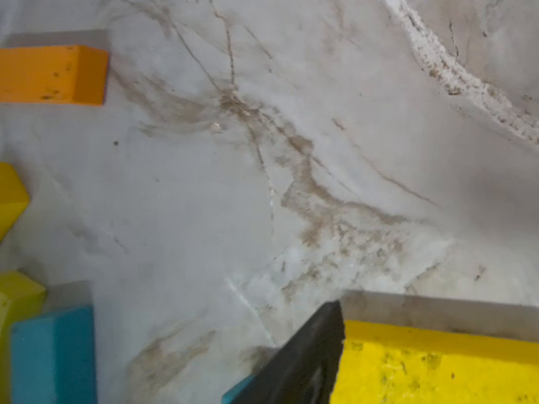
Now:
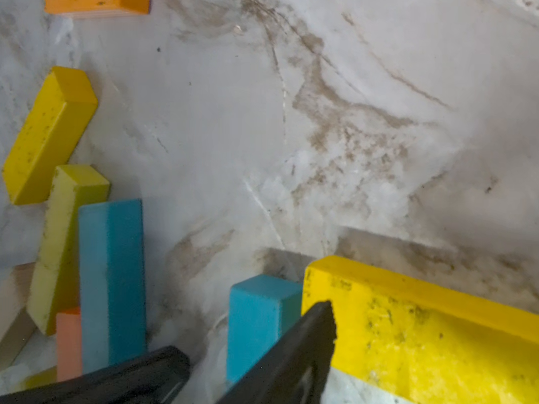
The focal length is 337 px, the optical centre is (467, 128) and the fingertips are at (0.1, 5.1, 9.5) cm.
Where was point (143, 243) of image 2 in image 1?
[95, 354]
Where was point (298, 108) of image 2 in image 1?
[287, 206]
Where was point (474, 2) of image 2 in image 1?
[456, 116]
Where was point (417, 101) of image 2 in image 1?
[408, 200]
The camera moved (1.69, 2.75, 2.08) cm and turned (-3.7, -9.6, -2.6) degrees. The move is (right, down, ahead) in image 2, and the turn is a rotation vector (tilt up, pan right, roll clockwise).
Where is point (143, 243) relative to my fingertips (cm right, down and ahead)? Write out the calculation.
In image 1: (95, 354)
Lens distortion: small
With the camera's turn undone = (95, 354) rotated by (3.7, 9.6, 2.6) degrees = (204, 282)
Parallax in x = 204 - 143 = 61 px
Pixels from centre = 204 - 467 = -263 px
Depth = (focal length * move right - pixels from centre * move ahead) / parallax = (337 * 1.69 - (-263) * 2.08) / 61 = (569.53 - (-547.04)) / 61 = 1116.57 / 61 = 18.3 cm
Right of the camera ≈ -17.7 cm
Down from the camera ≈ 5.9 cm
Offset = (right, down, depth) - fingertips = (-17.7, 5.9, 18.3) - (0.1, 5.1, 9.5) = (-17.8, 0.8, 8.8) cm
Would closing now pinch that exact spot? no
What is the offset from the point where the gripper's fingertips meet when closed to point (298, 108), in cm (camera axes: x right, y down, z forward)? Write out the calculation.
In image 1: (287, 206)
Lens distortion: small, but non-square pixels can throw off triangulation
Depth by eye ≈ 14.5 cm
Right of the camera = (x - centre x) * depth / focal length = (298 - 467) * 14.5 / 337 = -7.3 cm
Down from the camera = (y - centre y) * depth / focal length = (108 - 128) * 14.5 / 337 = -0.9 cm
Offset = (right, down, depth) - fingertips = (-7.3, -0.9, 14.5) - (0.1, 5.1, 9.5) = (-7.4, -6.0, 5.0) cm
Would closing now pinch that exact spot? no
